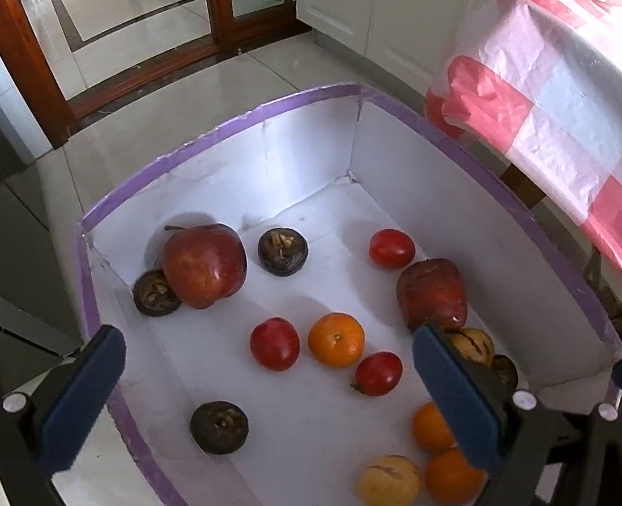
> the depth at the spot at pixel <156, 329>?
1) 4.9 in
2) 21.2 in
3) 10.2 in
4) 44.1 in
3
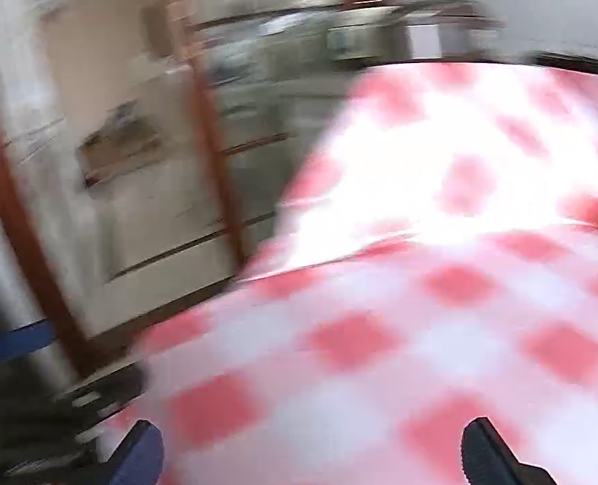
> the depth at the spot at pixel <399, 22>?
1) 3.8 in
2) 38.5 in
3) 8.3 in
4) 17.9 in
2
